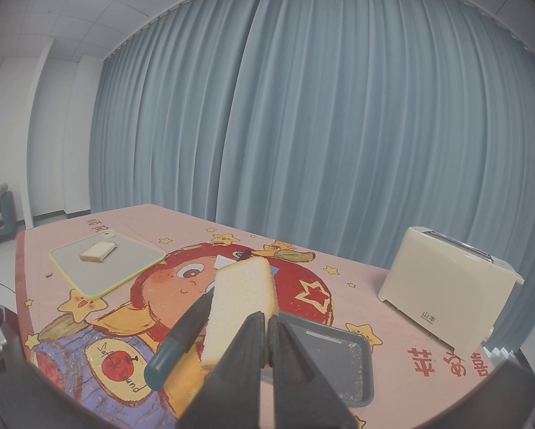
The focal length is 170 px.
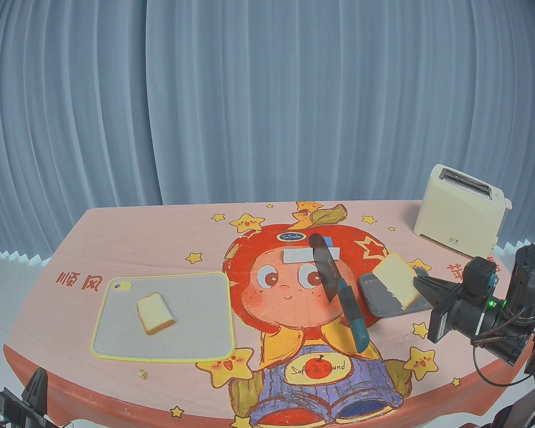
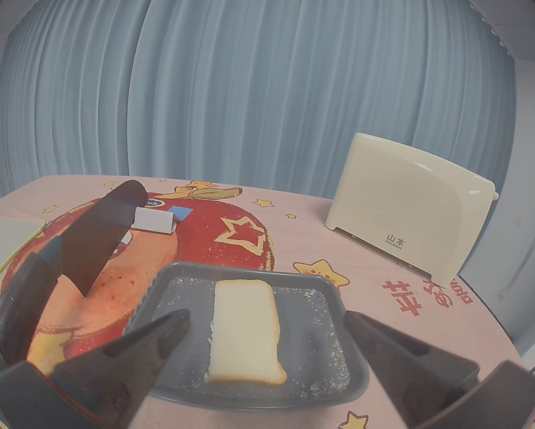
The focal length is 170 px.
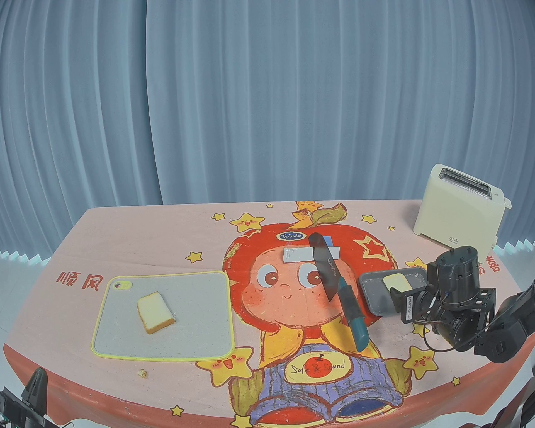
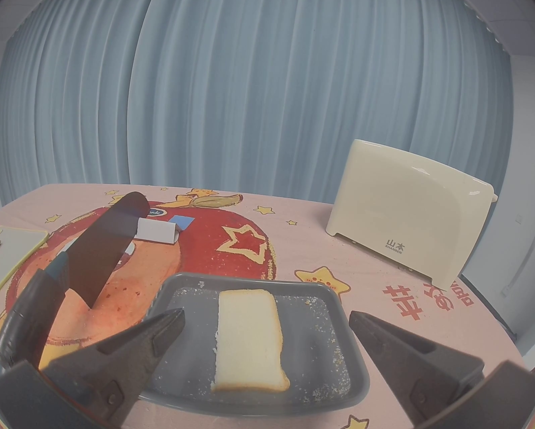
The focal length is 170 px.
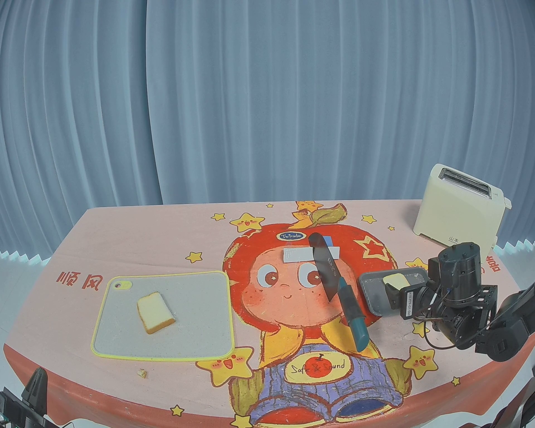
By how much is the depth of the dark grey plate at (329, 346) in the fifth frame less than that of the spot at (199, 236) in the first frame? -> 372mm
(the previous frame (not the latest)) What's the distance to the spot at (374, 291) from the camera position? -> 170mm
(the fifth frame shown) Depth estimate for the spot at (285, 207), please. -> 373mm
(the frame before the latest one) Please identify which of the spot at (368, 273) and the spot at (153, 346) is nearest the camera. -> the spot at (153, 346)
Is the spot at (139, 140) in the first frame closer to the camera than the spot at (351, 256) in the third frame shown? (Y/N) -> N
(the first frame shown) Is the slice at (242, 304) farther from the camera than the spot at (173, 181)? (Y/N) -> N
